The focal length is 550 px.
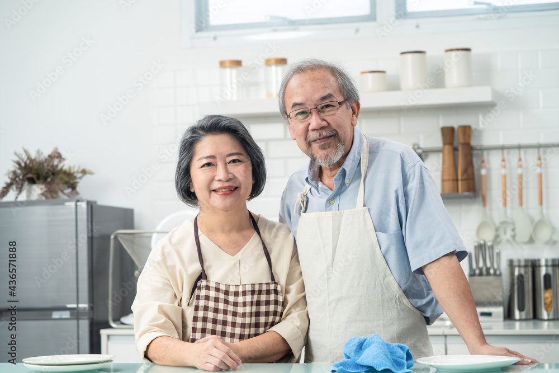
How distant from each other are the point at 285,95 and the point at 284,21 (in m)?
1.95

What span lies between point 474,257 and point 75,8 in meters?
3.07

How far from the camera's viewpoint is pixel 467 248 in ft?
10.7

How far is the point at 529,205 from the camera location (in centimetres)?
322

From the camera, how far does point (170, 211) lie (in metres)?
3.56

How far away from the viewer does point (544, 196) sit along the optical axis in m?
3.21

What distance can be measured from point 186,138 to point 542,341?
6.66 feet

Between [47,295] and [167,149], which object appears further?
[167,149]

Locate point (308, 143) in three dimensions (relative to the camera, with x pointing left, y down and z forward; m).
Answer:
(-0.09, -0.14, 1.74)

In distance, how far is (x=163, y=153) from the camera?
3.58 meters

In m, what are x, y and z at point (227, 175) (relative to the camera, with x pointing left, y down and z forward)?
(0.16, -0.03, 1.67)

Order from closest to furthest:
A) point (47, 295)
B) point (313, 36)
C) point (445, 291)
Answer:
point (445, 291)
point (47, 295)
point (313, 36)

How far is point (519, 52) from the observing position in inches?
129

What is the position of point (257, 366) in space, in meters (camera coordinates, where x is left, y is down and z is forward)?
(0.05, 0.44, 1.35)

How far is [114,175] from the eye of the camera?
12.0ft

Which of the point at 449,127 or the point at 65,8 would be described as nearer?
the point at 449,127

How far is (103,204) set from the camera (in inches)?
144

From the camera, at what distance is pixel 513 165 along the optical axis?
3.24m

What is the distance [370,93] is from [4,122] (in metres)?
2.50

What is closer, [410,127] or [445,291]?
[445,291]

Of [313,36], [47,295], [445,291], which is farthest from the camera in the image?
[313,36]

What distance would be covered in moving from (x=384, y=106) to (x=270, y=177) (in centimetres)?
83

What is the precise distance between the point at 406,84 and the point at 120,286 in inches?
80.8
